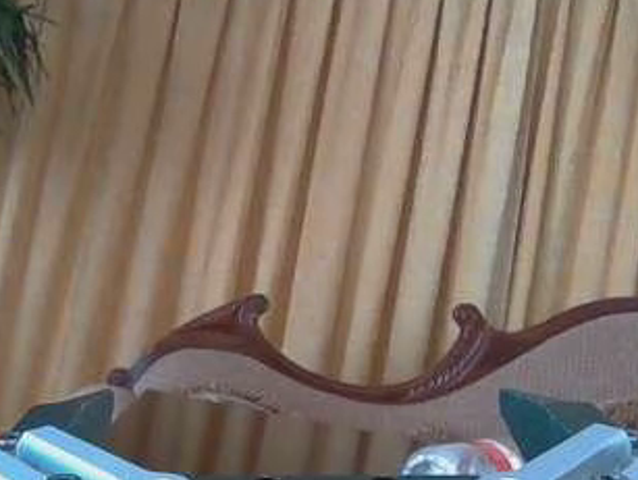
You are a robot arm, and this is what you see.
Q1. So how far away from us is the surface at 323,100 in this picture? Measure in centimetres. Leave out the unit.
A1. 271.9

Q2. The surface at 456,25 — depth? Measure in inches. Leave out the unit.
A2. 107.6

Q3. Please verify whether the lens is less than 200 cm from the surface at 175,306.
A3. Nope.

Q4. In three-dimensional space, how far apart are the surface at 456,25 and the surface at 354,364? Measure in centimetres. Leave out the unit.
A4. 116.9

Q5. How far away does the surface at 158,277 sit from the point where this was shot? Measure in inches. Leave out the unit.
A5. 105.2

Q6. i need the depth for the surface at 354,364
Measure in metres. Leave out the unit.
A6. 2.691

